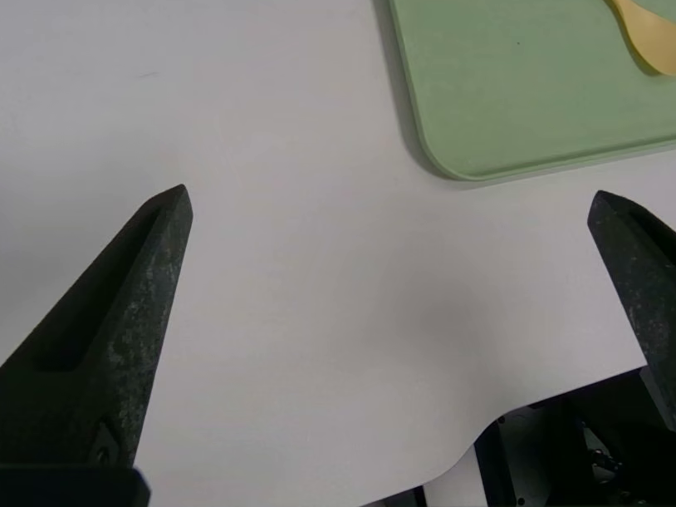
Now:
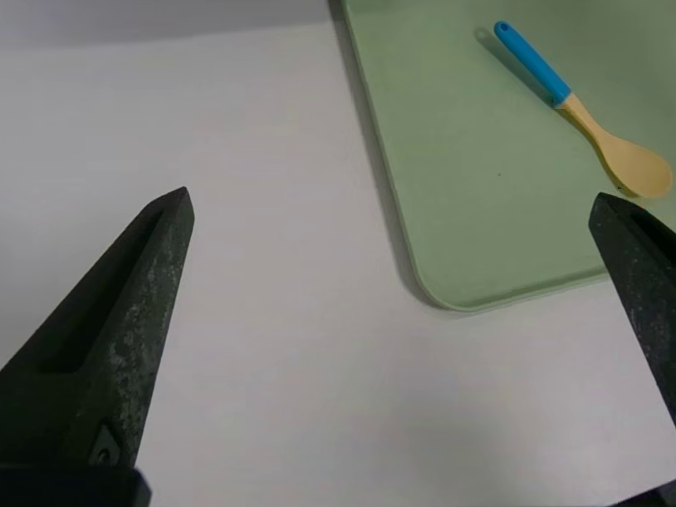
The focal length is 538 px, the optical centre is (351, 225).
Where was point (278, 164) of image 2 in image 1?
[275, 15]
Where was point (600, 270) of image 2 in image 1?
[614, 148]
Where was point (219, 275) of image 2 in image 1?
[211, 132]
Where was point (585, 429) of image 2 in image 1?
[587, 307]
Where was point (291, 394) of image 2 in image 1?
[289, 260]
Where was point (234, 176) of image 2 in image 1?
[226, 25]
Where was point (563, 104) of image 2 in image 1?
out of view
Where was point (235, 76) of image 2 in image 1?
out of view
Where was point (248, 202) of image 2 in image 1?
[242, 54]
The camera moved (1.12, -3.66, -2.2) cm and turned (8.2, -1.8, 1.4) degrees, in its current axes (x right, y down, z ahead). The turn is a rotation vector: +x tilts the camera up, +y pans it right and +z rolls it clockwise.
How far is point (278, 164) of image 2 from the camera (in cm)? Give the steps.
Match in image 1: (275, 15)
Lens distortion: small
Corrected for the turn = (275, 15) rotated by (-8.2, 1.8, -1.4) degrees = (291, 102)
Parallax in y = 102 − 164 = -62 px
Pixels from centre = 102 − 225 = -123 px
Depth = (focal length × move down − pixels from centre × move ahead) ÷ parallax = (538 × (-3.66) − (-123) × (-2.2)) ÷ (-62) = (-1969.08 − 270.6) ÷ (-62) = -2239.68 ÷ (-62) = 36.1 cm
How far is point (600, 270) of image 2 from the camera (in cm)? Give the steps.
Match in image 1: (614, 148)
Lens distortion: small
Corrected for the turn = (614, 148) rotated by (-8.2, 1.8, -1.4) degrees = (631, 218)
Parallax in y = 218 − 270 = -52 px
Pixels from centre = 218 − 225 = -7 px
Depth = (focal length × move down − pixels from centre × move ahead) ÷ parallax = (538 × (-3.66) − (-7) × (-2.2)) ÷ (-52) = (-1969.08 − 15.4) ÷ (-52) = -1984.48 ÷ (-52) = 38.2 cm
